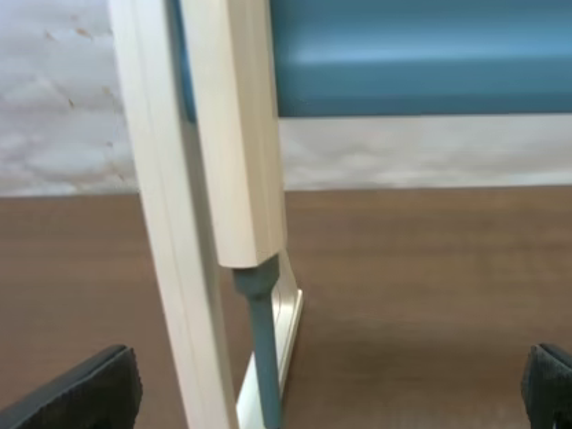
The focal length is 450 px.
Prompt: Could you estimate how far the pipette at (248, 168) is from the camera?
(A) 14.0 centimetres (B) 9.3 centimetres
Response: A

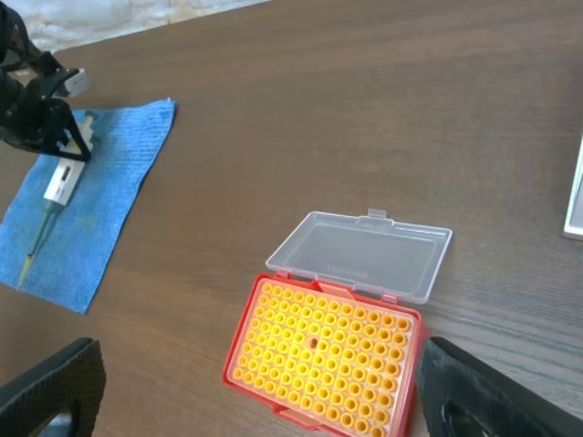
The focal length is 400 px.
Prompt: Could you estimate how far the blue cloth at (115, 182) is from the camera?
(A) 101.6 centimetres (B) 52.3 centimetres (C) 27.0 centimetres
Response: B

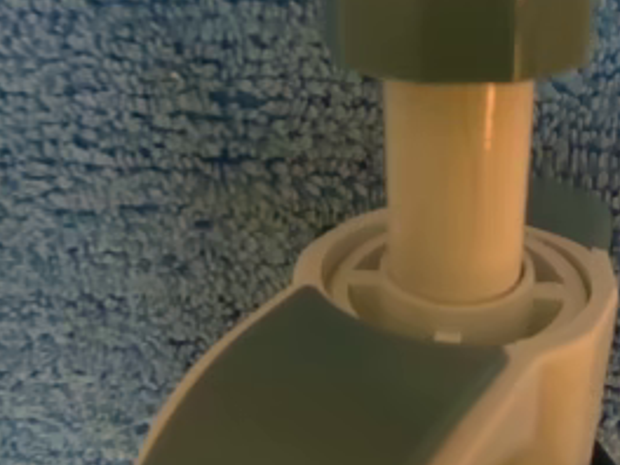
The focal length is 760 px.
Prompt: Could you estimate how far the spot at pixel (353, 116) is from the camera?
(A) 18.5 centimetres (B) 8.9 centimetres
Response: B

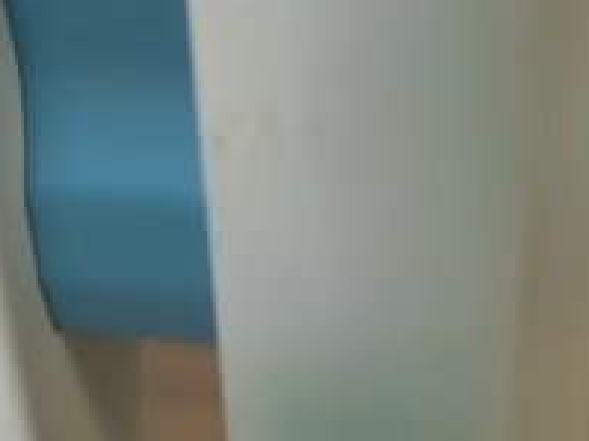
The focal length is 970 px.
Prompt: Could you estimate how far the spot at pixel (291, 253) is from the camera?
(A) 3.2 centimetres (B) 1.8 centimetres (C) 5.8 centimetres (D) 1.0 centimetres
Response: C

